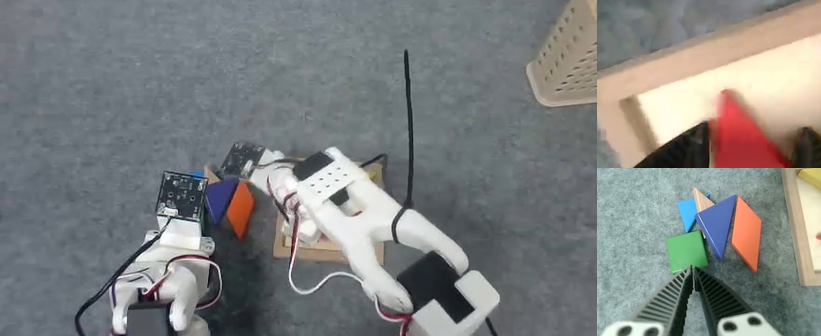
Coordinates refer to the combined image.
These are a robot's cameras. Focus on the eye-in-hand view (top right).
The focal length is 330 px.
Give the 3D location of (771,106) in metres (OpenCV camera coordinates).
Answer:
(0.022, 0.008, 0.114)

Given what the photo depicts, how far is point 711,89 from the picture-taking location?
0.369 ft

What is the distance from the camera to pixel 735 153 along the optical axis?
11.9 centimetres

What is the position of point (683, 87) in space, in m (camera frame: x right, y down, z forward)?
(-0.009, 0.001, 0.113)

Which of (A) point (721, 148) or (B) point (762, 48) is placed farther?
(A) point (721, 148)

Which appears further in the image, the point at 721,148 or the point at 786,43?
the point at 721,148

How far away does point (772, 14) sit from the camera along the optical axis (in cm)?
9.6

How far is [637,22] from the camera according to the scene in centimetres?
10.6

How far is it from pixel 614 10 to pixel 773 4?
0.163ft

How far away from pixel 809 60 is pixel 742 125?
0.105ft

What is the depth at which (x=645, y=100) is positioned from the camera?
0.116 m

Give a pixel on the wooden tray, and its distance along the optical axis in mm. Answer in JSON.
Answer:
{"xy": [736, 47], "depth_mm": 96}

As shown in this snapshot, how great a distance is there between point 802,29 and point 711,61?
0.092 ft

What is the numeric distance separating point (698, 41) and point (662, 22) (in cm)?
1.4

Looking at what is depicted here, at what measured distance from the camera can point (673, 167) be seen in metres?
0.100

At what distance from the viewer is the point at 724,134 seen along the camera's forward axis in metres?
0.116

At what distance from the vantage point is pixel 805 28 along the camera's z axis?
9.2 cm
